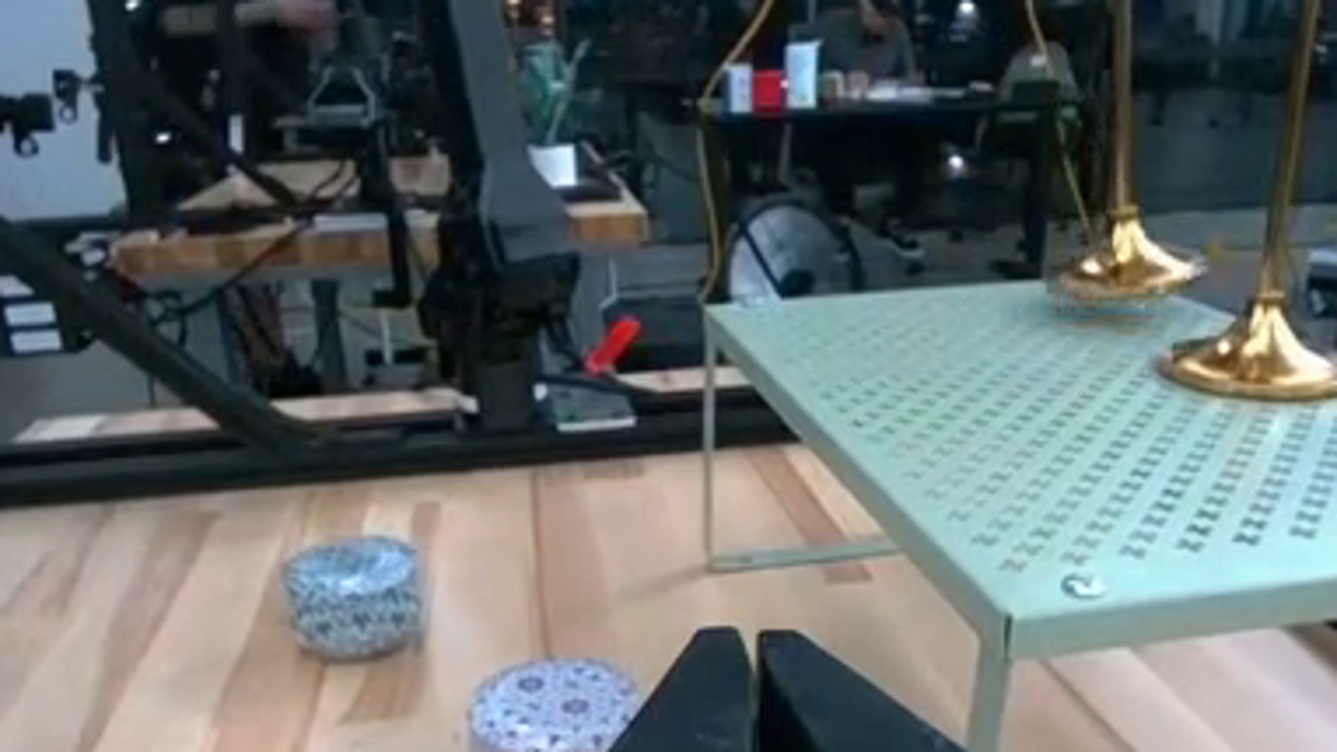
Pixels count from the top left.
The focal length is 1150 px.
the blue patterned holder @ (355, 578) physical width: 5.7 centimetres
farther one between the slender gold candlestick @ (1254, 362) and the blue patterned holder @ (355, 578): The blue patterned holder
